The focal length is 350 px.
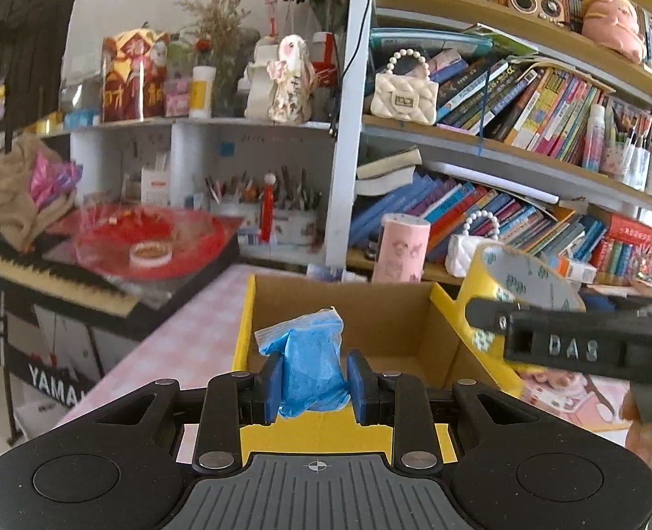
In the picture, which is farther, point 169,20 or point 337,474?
point 169,20

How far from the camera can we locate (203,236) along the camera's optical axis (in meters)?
0.65

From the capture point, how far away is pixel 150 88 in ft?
2.22

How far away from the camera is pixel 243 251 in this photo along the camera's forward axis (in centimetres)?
78.1

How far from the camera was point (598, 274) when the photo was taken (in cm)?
70.7

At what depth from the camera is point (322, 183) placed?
895 mm

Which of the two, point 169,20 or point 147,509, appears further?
point 169,20

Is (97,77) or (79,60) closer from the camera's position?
(97,77)

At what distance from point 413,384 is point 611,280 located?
97.8 centimetres

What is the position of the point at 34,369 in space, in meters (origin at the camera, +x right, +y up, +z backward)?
(-0.907, -0.318, -0.751)

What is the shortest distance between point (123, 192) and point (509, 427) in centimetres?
114.8

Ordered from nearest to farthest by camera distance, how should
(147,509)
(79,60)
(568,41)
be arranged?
(147,509)
(568,41)
(79,60)

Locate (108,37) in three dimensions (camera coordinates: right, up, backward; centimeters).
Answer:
(-50.9, 54.5, -56.5)

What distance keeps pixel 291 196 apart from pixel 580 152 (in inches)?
28.04

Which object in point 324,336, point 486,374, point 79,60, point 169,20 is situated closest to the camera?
point 324,336

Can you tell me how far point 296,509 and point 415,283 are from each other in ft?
1.30

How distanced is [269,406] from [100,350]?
1196 mm

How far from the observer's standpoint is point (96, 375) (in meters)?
1.03

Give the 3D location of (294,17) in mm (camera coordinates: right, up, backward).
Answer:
(-75, 621, -704)

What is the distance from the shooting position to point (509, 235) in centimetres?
68.6

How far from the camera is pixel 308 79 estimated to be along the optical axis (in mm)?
619

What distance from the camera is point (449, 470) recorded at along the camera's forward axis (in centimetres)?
5.6

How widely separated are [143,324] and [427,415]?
48.7 centimetres
